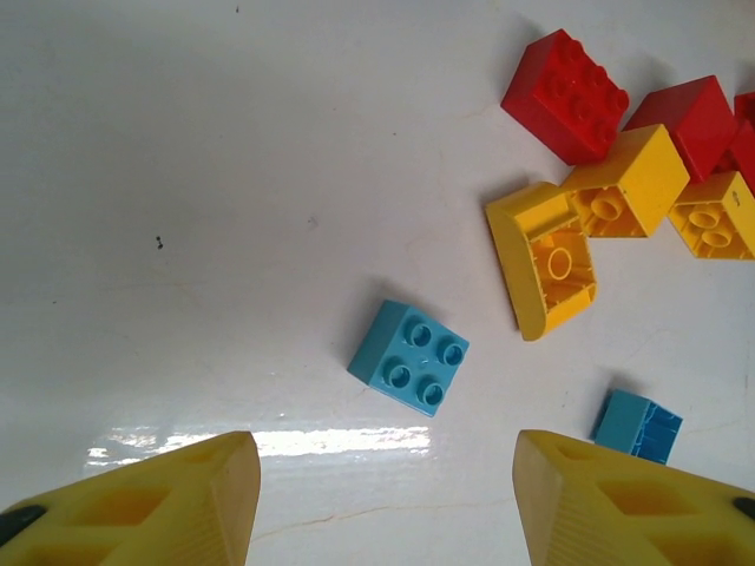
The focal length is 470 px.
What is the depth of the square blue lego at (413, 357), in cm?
17.4
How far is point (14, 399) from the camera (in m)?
0.131
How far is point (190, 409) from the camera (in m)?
0.152
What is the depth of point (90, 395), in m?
0.139
